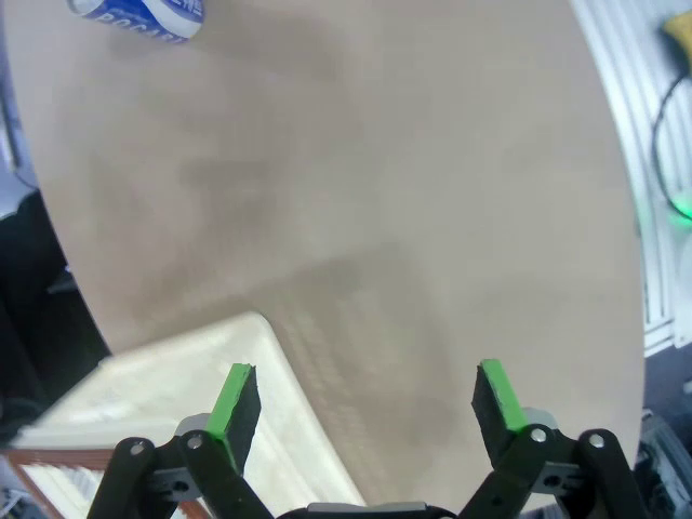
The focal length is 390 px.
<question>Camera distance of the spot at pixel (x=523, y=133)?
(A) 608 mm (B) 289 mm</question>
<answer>B</answer>
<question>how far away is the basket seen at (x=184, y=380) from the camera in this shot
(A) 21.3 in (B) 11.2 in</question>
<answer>B</answer>
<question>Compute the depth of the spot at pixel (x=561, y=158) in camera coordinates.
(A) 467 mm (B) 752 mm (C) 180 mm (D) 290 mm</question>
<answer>D</answer>
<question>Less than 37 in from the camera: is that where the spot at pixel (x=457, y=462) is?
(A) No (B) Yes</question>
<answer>B</answer>
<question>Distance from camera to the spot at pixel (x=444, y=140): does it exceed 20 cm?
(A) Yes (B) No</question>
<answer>A</answer>
